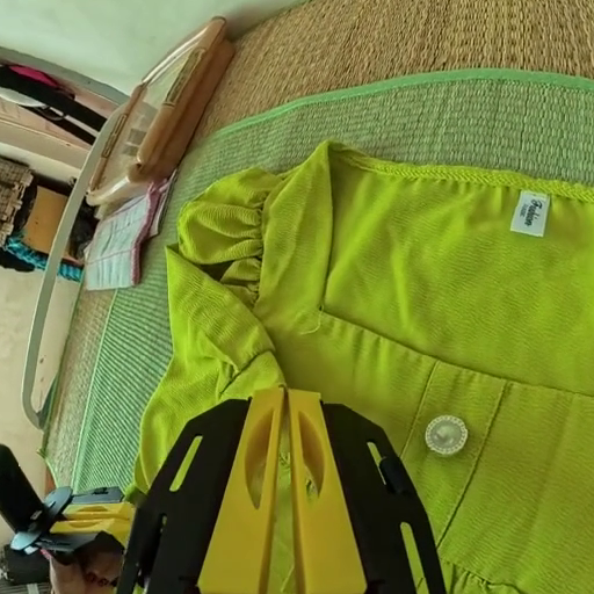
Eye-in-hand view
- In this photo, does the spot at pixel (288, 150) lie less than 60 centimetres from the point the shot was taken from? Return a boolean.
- true
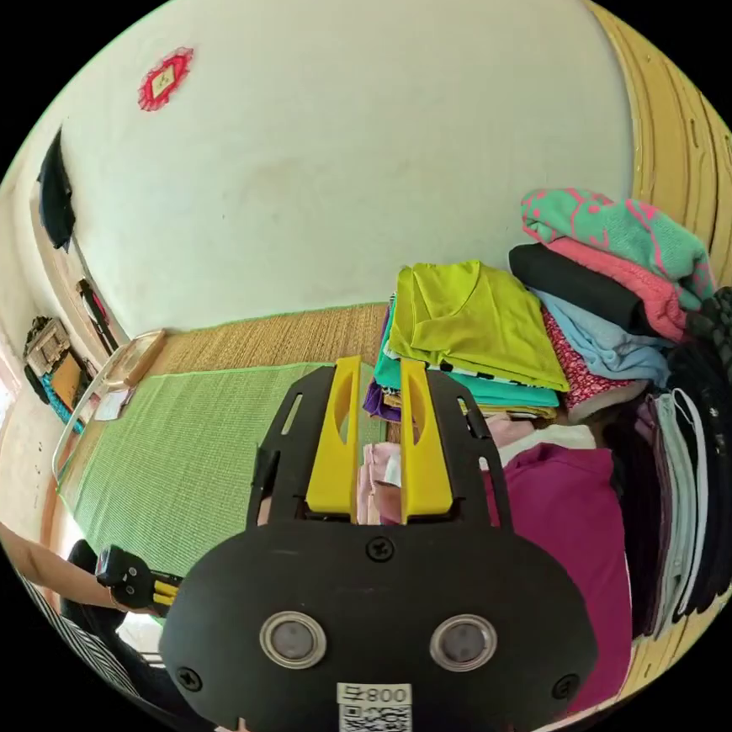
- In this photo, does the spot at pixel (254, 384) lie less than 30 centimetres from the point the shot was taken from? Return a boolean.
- false
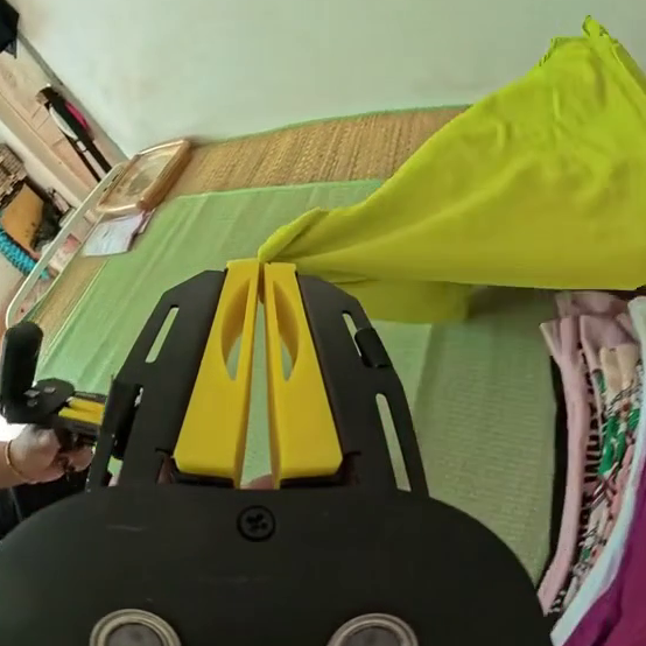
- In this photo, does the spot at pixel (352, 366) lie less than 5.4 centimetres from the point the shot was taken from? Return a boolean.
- false
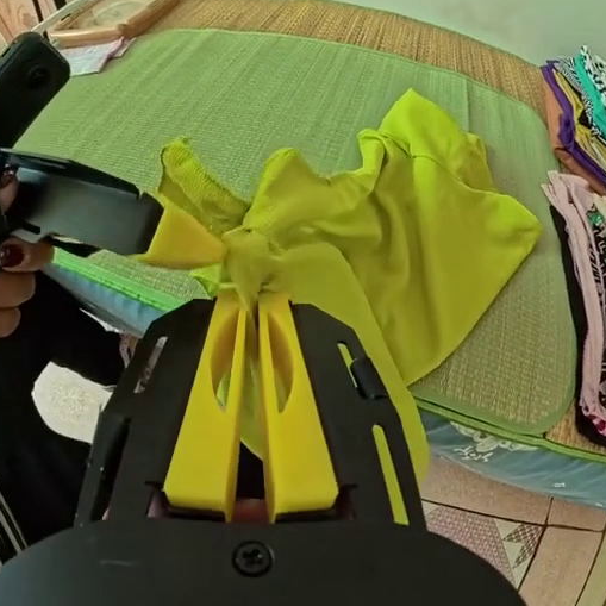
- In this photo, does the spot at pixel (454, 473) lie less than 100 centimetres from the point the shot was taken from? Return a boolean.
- true
